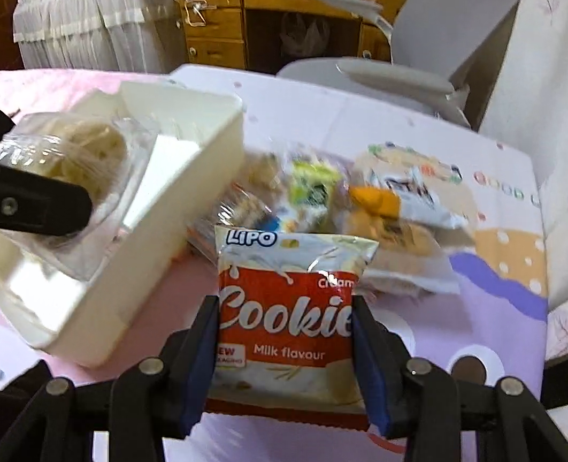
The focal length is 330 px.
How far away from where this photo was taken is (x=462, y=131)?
44.2 centimetres

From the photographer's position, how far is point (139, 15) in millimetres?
1163

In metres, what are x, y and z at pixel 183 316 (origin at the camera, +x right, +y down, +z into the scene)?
(-0.092, 0.079, 0.284)

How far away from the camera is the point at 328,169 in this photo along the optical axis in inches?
12.48

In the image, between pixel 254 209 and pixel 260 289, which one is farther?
pixel 254 209

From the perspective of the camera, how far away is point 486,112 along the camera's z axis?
20.56 inches

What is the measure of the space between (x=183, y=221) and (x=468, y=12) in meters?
0.724

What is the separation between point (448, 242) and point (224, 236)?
0.282m

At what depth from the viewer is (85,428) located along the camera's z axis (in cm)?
6.3

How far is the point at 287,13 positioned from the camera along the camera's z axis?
1439 millimetres

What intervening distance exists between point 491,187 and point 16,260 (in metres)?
0.631

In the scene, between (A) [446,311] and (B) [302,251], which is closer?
(B) [302,251]

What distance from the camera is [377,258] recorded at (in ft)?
0.755

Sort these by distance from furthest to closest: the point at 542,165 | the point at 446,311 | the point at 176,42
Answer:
the point at 176,42
the point at 542,165
the point at 446,311

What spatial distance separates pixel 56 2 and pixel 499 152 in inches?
85.54

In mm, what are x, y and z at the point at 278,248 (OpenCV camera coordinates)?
(-2, 7, 125)

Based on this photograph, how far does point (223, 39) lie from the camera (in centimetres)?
126.6

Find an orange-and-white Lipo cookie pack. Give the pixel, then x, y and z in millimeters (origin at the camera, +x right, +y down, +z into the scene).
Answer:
(288,316), at (2, 30, 112)
